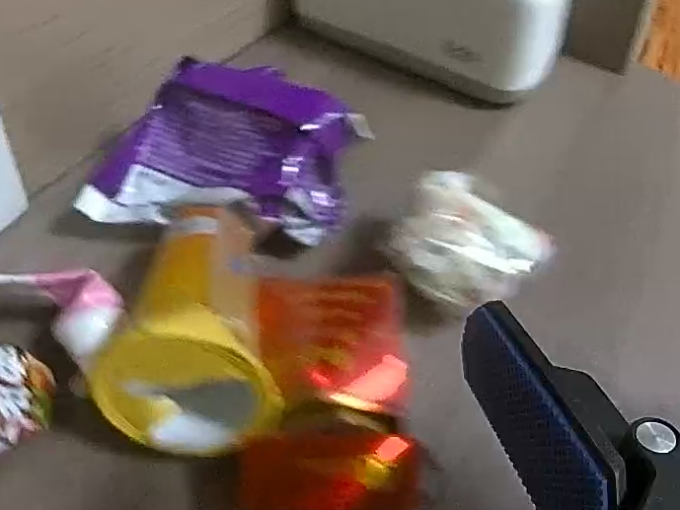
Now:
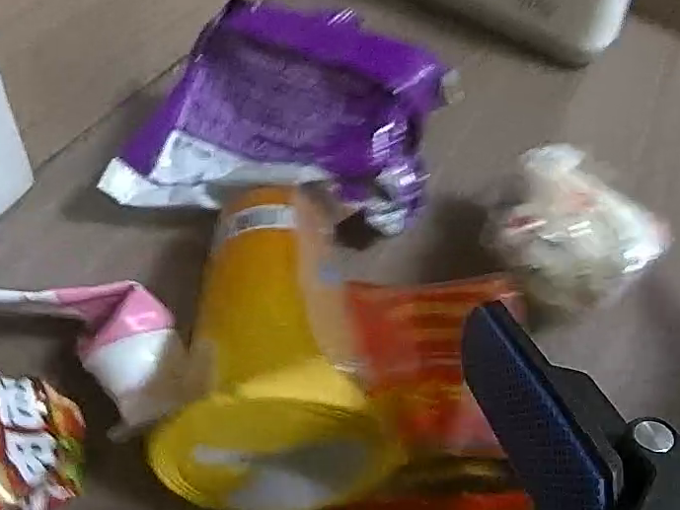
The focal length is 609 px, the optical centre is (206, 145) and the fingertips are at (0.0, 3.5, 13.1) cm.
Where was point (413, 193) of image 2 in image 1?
[330, 214]
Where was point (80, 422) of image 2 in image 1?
[51, 381]
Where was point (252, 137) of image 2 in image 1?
[196, 169]
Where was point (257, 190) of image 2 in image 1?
[192, 207]
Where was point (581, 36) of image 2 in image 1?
[503, 79]
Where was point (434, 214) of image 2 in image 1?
[350, 230]
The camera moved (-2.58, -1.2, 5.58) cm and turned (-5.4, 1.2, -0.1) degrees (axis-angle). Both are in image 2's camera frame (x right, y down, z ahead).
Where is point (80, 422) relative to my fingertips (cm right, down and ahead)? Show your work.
In image 1: (51, 381)
Lens distortion: large, but it mostly cancels out here
With the camera's turn undone = (51, 381) rotated by (5.4, -1.2, 0.1) degrees = (42, 318)
Parallax in y = 318 - 422 = -104 px
Pixels from centre = 318 - 145 = 173 px
Depth = (focal length * move down - pixels from centre * move ahead) / parallax = (609 * (-1.2) - 173 * 5.58) / (-104) = (-730.8 - 965.34) / (-104) = -1696.14 / (-104) = 16.3 cm
Right of the camera ≈ -3.7 cm
Down from the camera ≈ 8.2 cm
Offset = (right, down, depth) - fingertips = (-3.7, 8.2, 16.3) - (0.0, 3.5, 13.1) = (-3.7, 4.7, 3.2) cm
Would closing now pinch that exact spot? no
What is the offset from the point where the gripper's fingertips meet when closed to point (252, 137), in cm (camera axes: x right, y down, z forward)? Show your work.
In image 1: (196, 169)
Lens distortion: small
With the camera's turn undone = (196, 169) rotated by (5.4, -1.2, 0.1) degrees = (183, 112)
Parallax in x = 183 - 252 = -69 px
Pixels from centre = 183 - 206 = -23 px
Depth = (focal length * move right - pixels from centre * move ahead) / parallax = (609 * (-2.58) - (-23) * 5.58) / (-69) = (-1571.22 - (-128.34)) / (-69) = -1442.88 / (-69) = 20.9 cm
Right of the camera = (x - centre x) * depth / focal length = (252 - 206) * 20.9 / 609 = 1.6 cm
Down from the camera = (y - centre y) * depth / focal length = (137 - 145) * 20.9 / 609 = -0.3 cm
Offset = (right, down, depth) - fingertips = (1.6, -0.3, 20.9) - (0.0, 3.5, 13.1) = (1.6, -3.8, 7.8) cm
Would closing now pinch that exact spot? no
